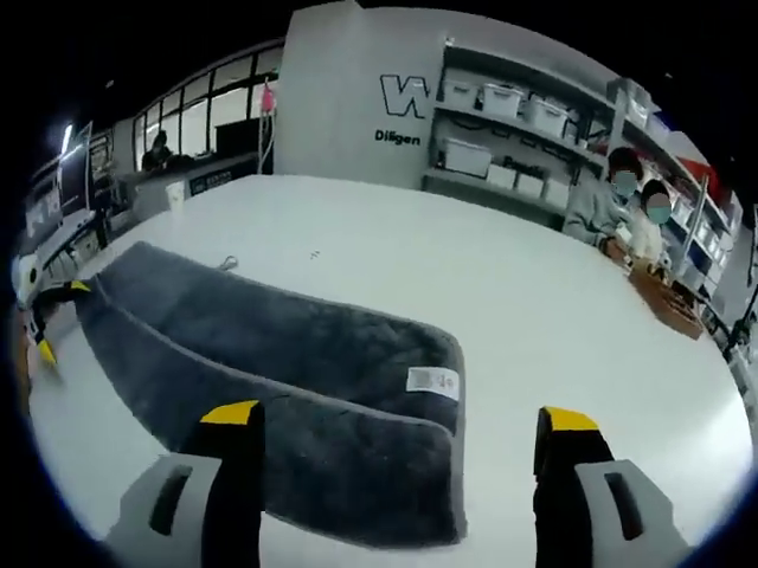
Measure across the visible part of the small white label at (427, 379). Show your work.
Physical size ~ 4.8 cm
Opposite edges: (407, 376), (459, 386)
Size in pixels = sqrt((459 - 407)**2 + (386 - 376)**2) = 53 px
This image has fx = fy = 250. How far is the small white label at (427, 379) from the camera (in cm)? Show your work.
Distance = focal length * physical size / size in pixels = 250 * 4.8 / 53 = 22.6 cm
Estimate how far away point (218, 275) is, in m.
0.301
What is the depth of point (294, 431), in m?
0.155
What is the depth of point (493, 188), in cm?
176.9
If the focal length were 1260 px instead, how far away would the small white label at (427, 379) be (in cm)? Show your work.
Distance = focal length * physical size / size in pixels = 1260 * 4.8 / 53 = 114.1 cm
